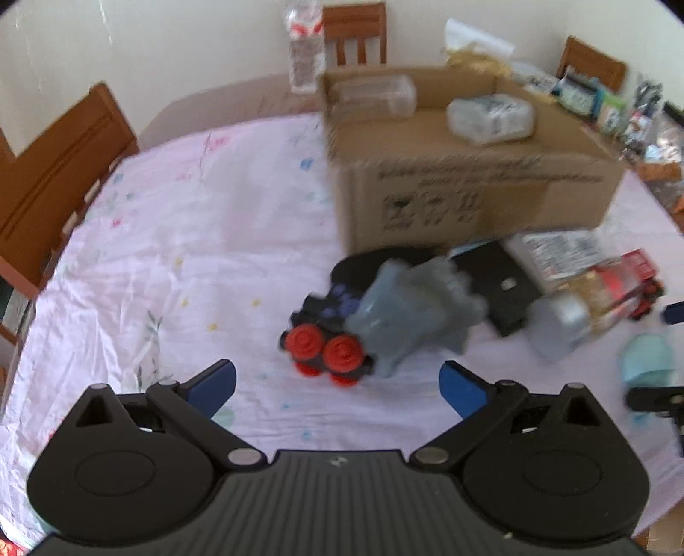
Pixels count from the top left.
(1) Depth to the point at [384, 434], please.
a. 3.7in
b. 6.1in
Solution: b. 6.1in
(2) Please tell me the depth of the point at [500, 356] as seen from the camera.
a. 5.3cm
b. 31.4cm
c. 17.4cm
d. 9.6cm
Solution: c. 17.4cm
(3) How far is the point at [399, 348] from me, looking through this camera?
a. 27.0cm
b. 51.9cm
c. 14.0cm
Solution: c. 14.0cm
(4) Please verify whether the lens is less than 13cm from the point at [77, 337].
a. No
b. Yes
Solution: a. No
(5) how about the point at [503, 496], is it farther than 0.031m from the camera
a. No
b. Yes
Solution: b. Yes
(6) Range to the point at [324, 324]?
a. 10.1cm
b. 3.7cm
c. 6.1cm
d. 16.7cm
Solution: d. 16.7cm
